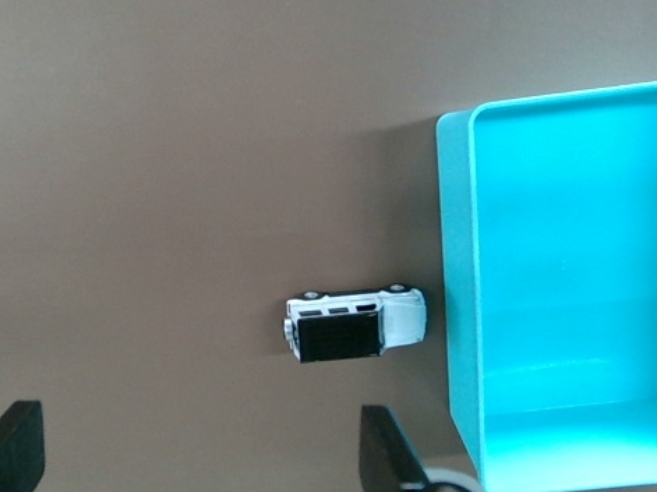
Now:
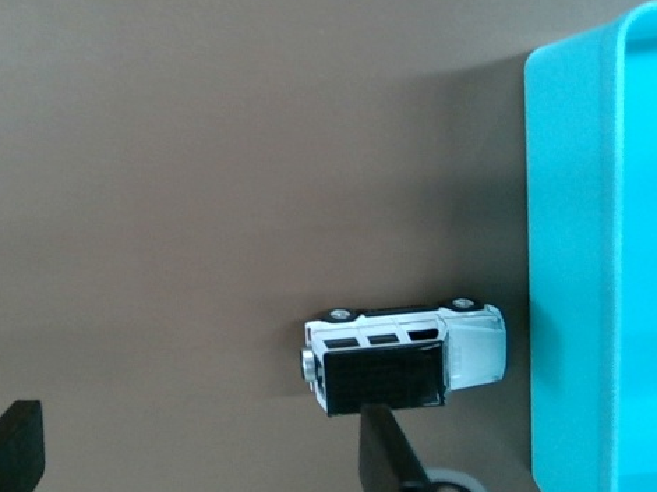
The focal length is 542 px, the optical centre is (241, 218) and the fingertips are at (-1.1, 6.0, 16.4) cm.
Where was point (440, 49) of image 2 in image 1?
[381, 113]
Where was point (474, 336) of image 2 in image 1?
[402, 310]
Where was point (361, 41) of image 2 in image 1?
[326, 108]
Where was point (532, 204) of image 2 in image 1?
[442, 218]
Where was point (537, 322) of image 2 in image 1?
[449, 301]
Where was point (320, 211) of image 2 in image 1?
[297, 223]
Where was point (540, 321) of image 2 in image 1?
[450, 300]
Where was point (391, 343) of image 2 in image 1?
[343, 313]
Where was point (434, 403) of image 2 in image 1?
[372, 354]
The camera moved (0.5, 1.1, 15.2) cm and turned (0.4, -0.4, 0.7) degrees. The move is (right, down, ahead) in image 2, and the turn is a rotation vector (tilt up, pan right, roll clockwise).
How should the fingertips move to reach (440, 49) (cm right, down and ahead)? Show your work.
Match in image 1: (381, 113)
Lens distortion: small
Corrected for the turn = (381, 113) rotated by (-0.4, 0.4, -0.7) degrees = (384, 115)
Disparity in y = 115 - 49 = 66 px
Pixels from centre = 115 - 218 = -103 px
Depth = (focal length * move down - pixels from centre * move ahead) / disparity = (542 * 1.1 - (-103) * 15.2) / 66 = (596.2 - (-1565.6)) / 66 = 2161.8 / 66 = 32.8 cm
Right of the camera = (x - centre x) * depth / focal length = (440 - 241) * 32.8 / 542 = 12.0 cm
Down from the camera = (y - centre y) * depth / focal length = (49 - 218) * 32.8 / 542 = -10.2 cm
From the fingertips = (right, down, depth) - fingertips = (12.0, -10.2, 32.8) - (-1.1, 6.0, 16.4) = (13.1, -16.2, 16.4) cm
Between the fingers? no
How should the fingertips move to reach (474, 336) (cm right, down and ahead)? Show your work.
Match in image 1: (402, 310)
Lens distortion: small
Corrected for the turn = (402, 310) rotated by (-0.4, 0.4, -0.7) degrees = (407, 312)
Disparity in x = 407 - 474 = -67 px
Pixels from centre = 407 - 241 = 166 px
Depth = (focal length * move right - pixels from centre * move ahead) / disparity = (542 * 0.5 - 166 * 15.2) / (-67) = (271 - 2523.2) / (-67) = -2252.2 / (-67) = 33.6 cm
Right of the camera ~ 14.6 cm
Down from the camera ~ 7.4 cm
From the fingertips = (right, down, depth) - fingertips = (14.6, 7.4, 33.6) - (-1.1, 6.0, 16.4) = (15.7, 1.4, 17.2) cm
Between the fingers? no
